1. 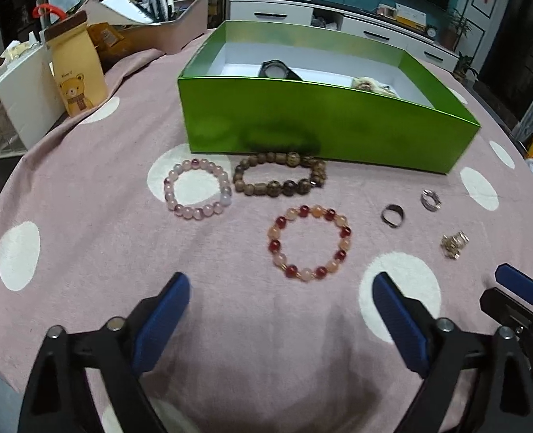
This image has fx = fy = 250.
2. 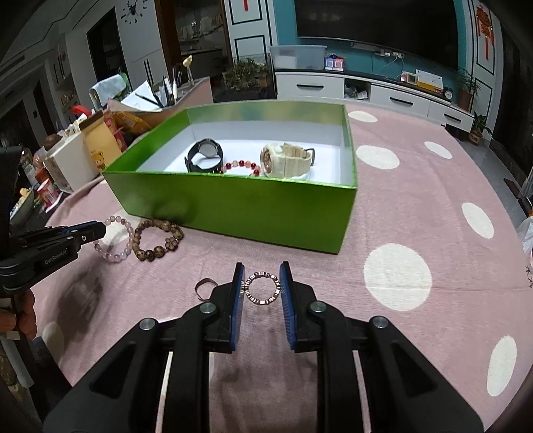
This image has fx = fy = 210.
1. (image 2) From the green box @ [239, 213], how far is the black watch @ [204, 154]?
Approximately 18.2 cm.
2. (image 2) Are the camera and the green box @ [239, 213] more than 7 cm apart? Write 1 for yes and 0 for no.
1
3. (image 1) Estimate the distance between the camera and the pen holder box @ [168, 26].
Approximately 29.6 cm.
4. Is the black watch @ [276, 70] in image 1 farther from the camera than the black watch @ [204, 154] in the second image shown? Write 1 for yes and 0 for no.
0
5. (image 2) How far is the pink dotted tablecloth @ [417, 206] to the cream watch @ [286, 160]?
Approximately 17.0 cm.
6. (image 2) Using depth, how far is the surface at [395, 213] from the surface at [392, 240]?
Approximately 4.2 cm.
